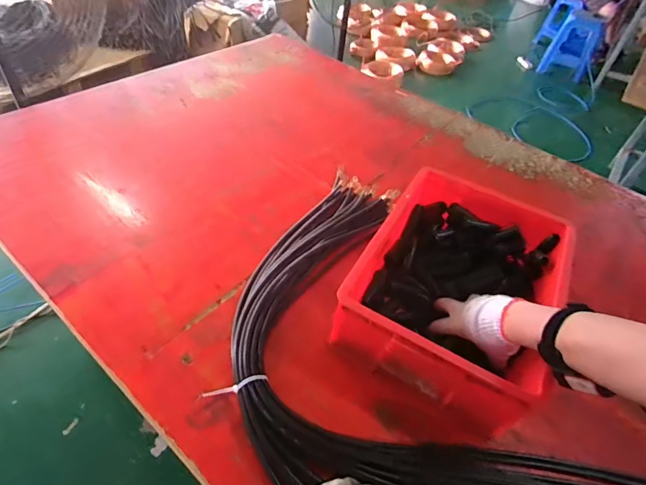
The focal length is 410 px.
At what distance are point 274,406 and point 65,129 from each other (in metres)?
0.892

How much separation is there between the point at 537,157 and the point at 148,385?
114.6 centimetres

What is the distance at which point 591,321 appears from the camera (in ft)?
1.507

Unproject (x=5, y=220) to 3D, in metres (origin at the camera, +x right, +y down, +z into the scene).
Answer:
(-0.633, -0.044, 0.789)

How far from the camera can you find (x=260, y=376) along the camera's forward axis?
0.609 metres

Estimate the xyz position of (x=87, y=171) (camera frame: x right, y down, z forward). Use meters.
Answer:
(-0.536, -0.162, 0.907)

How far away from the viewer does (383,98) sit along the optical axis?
1.366 m

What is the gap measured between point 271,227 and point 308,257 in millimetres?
157

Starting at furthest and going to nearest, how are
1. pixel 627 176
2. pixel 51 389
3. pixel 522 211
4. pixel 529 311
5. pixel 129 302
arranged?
pixel 627 176
pixel 51 389
pixel 522 211
pixel 129 302
pixel 529 311

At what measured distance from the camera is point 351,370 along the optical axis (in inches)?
26.16

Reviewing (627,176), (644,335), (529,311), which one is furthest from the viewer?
(627,176)

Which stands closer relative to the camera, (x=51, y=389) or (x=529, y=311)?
(x=529, y=311)

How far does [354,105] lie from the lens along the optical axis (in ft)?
4.229

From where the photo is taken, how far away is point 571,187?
112.0cm

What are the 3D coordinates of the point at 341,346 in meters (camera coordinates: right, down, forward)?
(0.030, 0.173, 0.677)

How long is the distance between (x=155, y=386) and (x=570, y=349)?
56.2cm

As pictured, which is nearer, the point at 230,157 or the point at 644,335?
the point at 644,335

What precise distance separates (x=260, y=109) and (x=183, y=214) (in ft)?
1.619

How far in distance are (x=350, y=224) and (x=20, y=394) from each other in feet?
3.954

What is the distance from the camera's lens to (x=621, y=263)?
35.34 inches

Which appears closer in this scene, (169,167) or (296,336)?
(296,336)

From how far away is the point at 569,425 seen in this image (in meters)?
0.736

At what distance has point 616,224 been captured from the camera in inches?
41.34
